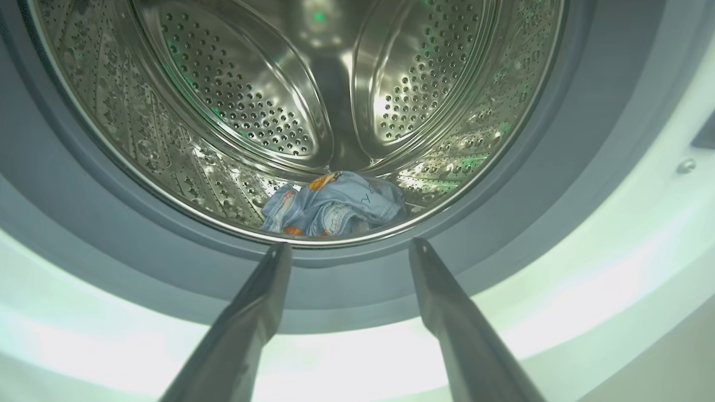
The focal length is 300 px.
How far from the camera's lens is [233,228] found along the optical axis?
0.23m

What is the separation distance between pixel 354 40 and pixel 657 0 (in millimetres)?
318

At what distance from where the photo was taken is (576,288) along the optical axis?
0.20 meters

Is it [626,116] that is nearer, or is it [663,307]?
[626,116]

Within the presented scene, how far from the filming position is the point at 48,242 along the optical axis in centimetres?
13.0

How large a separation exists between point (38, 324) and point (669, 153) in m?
0.35

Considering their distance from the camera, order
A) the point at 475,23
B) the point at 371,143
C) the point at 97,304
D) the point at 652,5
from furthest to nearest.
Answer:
the point at 371,143
the point at 475,23
the point at 97,304
the point at 652,5

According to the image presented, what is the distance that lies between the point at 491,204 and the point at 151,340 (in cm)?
23.3

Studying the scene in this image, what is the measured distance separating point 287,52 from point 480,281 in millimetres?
344

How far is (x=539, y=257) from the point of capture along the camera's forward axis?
18.1cm

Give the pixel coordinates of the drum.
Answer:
(244, 104)

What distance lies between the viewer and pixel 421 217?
0.801 ft

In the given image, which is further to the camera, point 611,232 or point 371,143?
point 371,143

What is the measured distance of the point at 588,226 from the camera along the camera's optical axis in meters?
0.17

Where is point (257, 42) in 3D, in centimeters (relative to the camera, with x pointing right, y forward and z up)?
(-12.5, 36.7, 19.9)

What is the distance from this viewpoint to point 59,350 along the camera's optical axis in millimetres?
174

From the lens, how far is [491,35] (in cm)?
37.0

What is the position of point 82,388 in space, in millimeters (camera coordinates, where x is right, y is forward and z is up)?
(-180, 188, -123)
